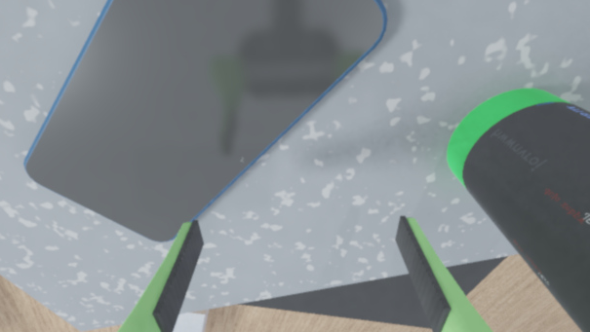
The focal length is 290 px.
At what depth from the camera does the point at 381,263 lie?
0.186 m

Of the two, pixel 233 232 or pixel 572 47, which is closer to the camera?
pixel 572 47

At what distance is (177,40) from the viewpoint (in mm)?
100

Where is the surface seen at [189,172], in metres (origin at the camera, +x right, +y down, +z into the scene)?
(-0.048, 0.003, 0.132)

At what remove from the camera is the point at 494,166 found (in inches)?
4.21

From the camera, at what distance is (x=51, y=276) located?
0.613ft

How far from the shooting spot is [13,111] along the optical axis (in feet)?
0.402

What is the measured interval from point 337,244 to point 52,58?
163 millimetres

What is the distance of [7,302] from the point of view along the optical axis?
160.4 cm

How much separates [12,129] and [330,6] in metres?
0.145

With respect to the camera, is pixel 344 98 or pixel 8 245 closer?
pixel 344 98

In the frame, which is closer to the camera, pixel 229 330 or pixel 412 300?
pixel 412 300

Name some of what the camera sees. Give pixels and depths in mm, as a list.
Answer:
- phone (193, 94): 112 mm

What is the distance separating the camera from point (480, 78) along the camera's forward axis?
0.119 metres

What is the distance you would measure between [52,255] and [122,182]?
91mm

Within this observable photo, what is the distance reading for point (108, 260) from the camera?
179 millimetres

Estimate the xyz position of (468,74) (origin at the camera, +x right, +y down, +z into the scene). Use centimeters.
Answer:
(7.1, -3.7, 11.8)

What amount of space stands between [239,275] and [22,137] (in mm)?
135
